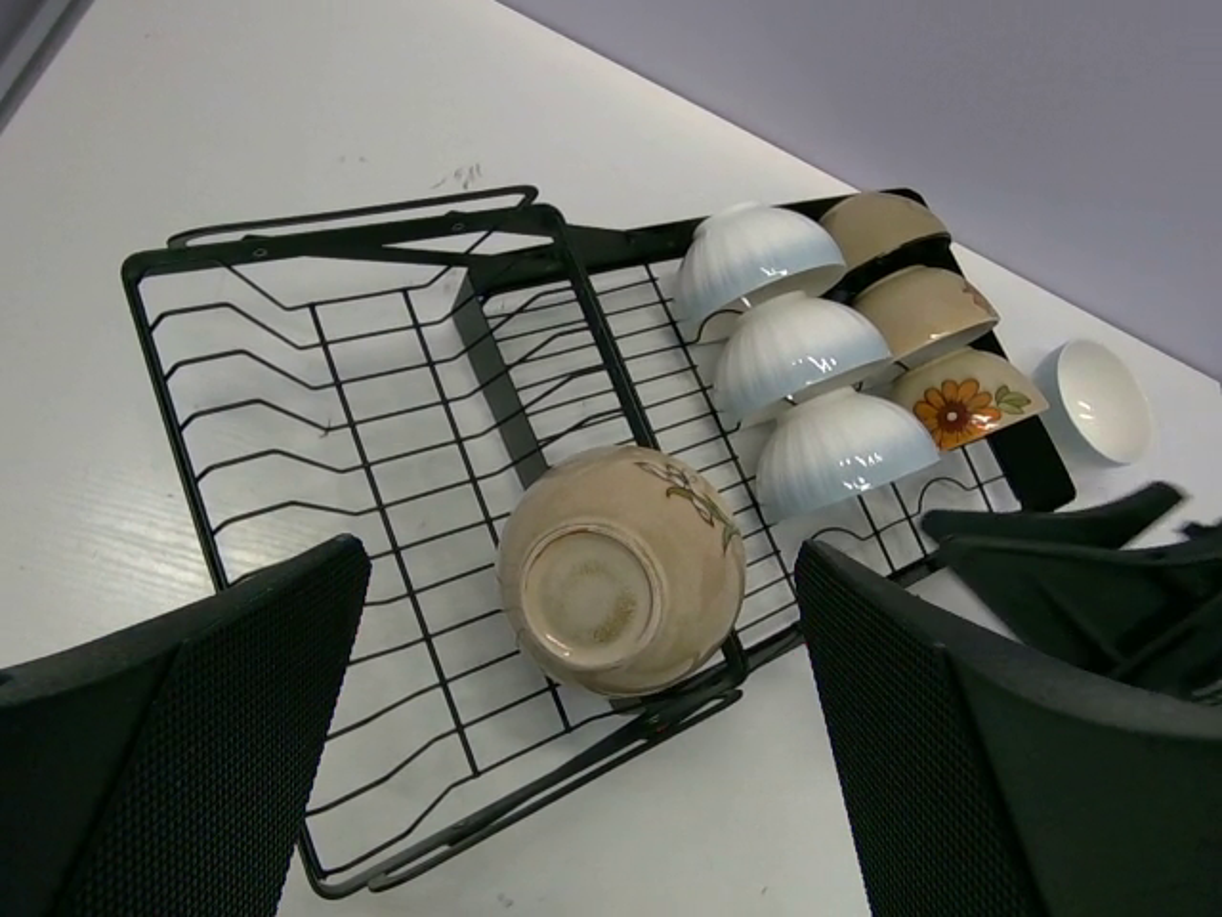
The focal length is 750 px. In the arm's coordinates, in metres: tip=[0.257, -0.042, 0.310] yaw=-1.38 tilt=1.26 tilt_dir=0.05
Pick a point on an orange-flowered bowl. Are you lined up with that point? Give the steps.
Orange-flowered bowl: pixel (963, 402)
Spot straight below the gripper: (380, 663)
Error right in the image ~ 0.349 m
Error up in the image ~ 0.179 m
Image right, in the arm's axes = (cos(yaw), sin(yaw)) = (cos(-1.38), sin(-1.38)) = (0.190, -0.982)
Image up, in the arm's axes = (-sin(yaw), cos(yaw)) = (0.982, 0.190)
Move = error right * image right + error up * image up = 0.349 * (0.190, -0.982) + 0.179 * (0.982, 0.190) = (0.242, -0.309) m
Goal = tip + move = (0.257, -0.042) + (0.242, -0.309) = (0.499, -0.351) m
Distance to move = sqrt(0.242**2 + (-0.309)**2) = 0.392 m
Lined up (within 0.02 m)? 0.392 >= 0.02, so no
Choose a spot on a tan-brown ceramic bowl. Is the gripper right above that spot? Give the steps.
Tan-brown ceramic bowl: pixel (621, 568)
Spot straight below the gripper: (380, 663)
Error right in the image ~ 0.070 m
Error up in the image ~ 0.029 m
Image right, in the arm's axes = (cos(yaw), sin(yaw)) = (cos(-1.38), sin(-1.38)) = (0.190, -0.982)
Image up, in the arm's axes = (-sin(yaw), cos(yaw)) = (0.982, 0.190)
Move = error right * image right + error up * image up = 0.070 * (0.190, -0.982) + 0.029 * (0.982, 0.190) = (0.042, -0.063) m
Goal = tip + move = (0.257, -0.042) + (0.042, -0.063) = (0.299, -0.105) m
Distance to move = sqrt(0.042**2 + (-0.063)**2) = 0.076 m
Lined up (within 0.02 m)? 0.076 >= 0.02, so no
